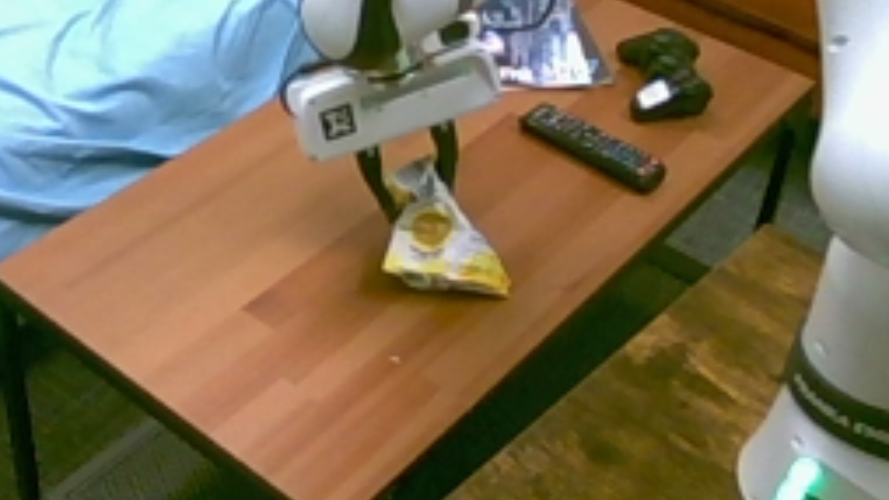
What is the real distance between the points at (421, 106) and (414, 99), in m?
0.01
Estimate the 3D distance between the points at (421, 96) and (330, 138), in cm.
9.4
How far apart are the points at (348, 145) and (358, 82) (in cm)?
6.2
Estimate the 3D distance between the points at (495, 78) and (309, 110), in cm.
18.0
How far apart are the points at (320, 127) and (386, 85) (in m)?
0.07
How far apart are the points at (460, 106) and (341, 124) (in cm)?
11.7
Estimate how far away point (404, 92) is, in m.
1.29
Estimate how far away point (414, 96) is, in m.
1.30
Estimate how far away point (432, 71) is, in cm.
129.4
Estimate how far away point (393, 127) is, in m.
1.30
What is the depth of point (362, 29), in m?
1.10
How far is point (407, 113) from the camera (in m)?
1.30
